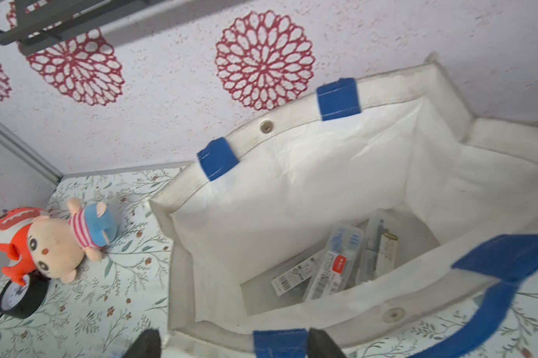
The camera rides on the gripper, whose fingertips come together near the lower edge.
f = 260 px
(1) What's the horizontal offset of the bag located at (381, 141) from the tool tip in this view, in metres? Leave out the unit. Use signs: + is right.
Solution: 0.163
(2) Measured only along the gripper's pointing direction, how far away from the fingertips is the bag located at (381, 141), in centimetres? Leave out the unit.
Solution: 22.7
